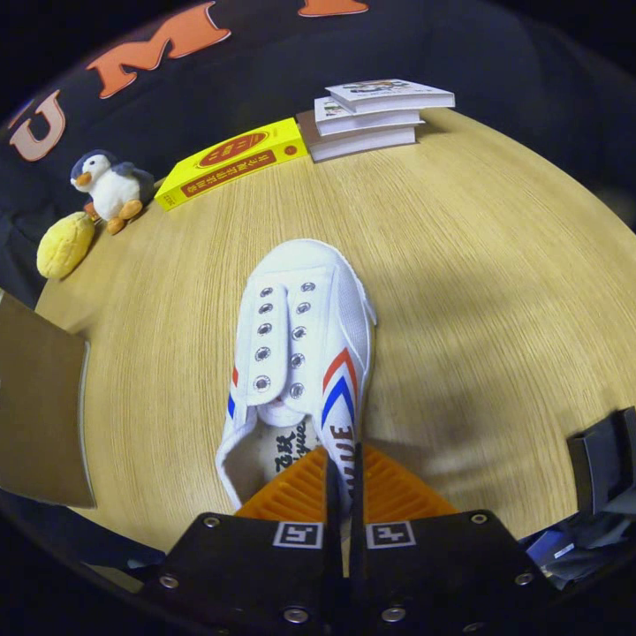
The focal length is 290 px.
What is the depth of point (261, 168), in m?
0.354
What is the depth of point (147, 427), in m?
0.206
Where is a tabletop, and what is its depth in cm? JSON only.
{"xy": [503, 292], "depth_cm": 19.5}
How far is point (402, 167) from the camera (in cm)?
28.9
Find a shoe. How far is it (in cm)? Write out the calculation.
Location: (299, 353)
Edges: (233, 367), (364, 387)
Size in pixels = √((364 − 233)² + (387 − 367)²) = 133 px
True size ≈ 7.3 cm
Distance = focal length × true size / size in pixels = 290 × 7.3 / 133 = 15.9 cm
